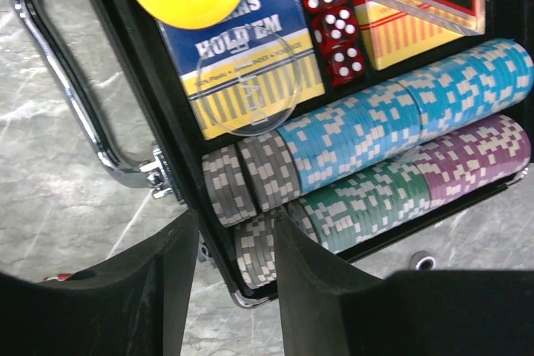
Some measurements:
Right or left: which way to slide the gripper toward the yellow disc?

left

